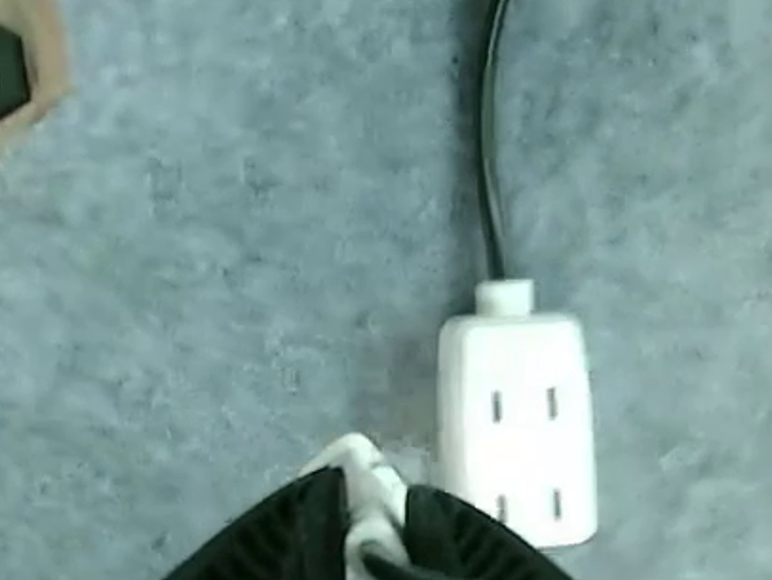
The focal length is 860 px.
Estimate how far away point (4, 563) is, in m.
0.177
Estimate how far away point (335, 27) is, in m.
0.177
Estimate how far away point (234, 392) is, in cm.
18.1
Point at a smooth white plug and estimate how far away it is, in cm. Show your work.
Location: (518, 453)
Opposite edges: (440, 418), (590, 410)
Apparent size = sqrt((590 - 440)**2 + (418 - 410)**2) = 150 px
True size ~ 3.1 cm
Depth = focal length * true size / apparent size = 860 * 3.1 / 150 = 17.8 cm
